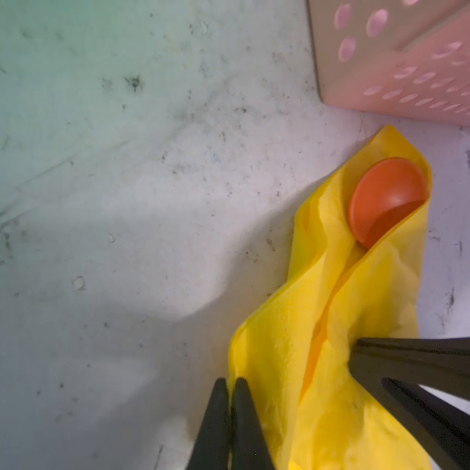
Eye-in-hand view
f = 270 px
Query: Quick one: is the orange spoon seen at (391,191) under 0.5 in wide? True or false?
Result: false
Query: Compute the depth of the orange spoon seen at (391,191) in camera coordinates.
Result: around 14.1 cm
